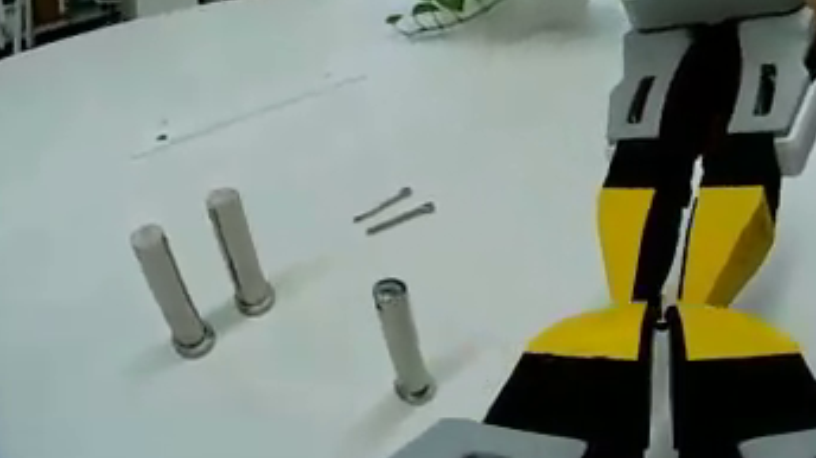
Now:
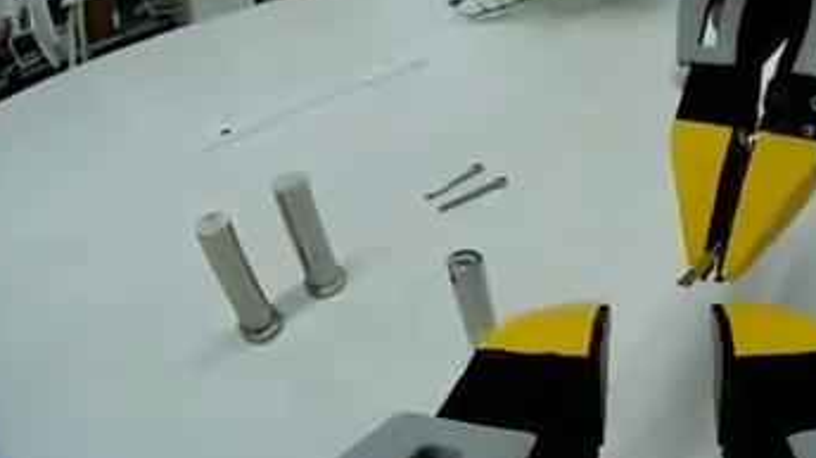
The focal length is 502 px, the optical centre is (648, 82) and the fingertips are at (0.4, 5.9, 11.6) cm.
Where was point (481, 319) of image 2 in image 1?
[406, 345]
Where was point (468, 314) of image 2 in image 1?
[392, 340]
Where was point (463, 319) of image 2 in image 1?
[388, 344]
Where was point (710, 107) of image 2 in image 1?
[635, 176]
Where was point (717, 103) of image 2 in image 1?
[641, 172]
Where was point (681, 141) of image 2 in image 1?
[608, 204]
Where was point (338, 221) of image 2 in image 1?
[267, 240]
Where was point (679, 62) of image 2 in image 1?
[608, 139]
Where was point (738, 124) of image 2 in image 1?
[662, 188]
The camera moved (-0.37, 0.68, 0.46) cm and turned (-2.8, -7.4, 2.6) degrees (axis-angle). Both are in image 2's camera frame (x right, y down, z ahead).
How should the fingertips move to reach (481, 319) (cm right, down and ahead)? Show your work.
Match in image 1: (406, 345)
Lens distortion: too large to triangulate
Estimated depth ≈ 16.9 cm
Right of the camera ≈ -6.4 cm
Down from the camera ≈ 9.1 cm
Offset = (right, down, depth) − fingertips = (-6.4, 9.1, 16.9) − (0.4, 5.9, 11.6) = (-6.8, 3.2, 5.3) cm
Between the fingers? no
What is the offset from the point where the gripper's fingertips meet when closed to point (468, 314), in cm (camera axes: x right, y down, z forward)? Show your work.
Match in image 1: (392, 340)
Lens distortion: too large to triangulate
Estimated depth ≈ 16.7 cm
Right of the camera ≈ -6.9 cm
Down from the camera ≈ 8.8 cm
Offset = (right, down, depth) − fingertips = (-6.9, 8.8, 16.7) − (0.4, 5.9, 11.6) = (-7.3, 2.9, 5.1) cm
Between the fingers? no
